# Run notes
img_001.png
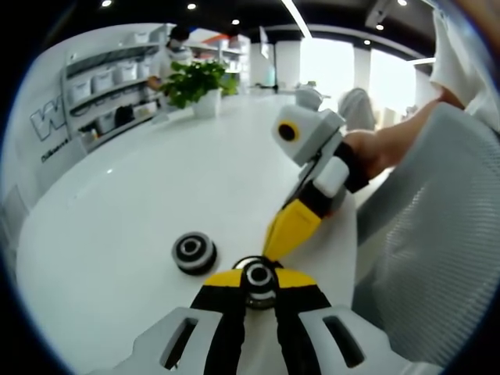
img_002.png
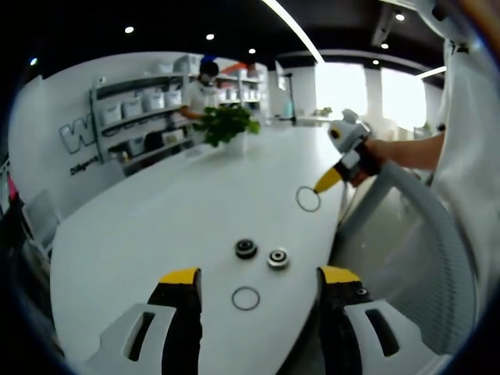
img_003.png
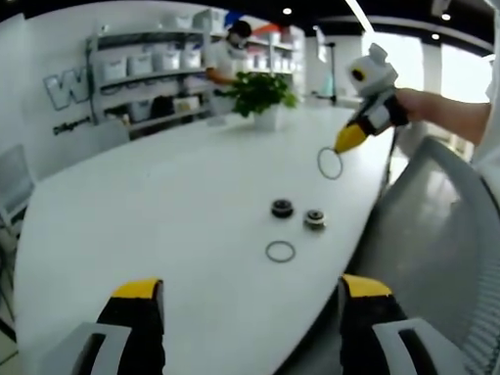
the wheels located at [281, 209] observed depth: 381 millimeters
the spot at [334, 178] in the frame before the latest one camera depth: 247 millimeters
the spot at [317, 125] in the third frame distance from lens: 1085 millimeters
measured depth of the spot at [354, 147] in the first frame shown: 165 millimeters
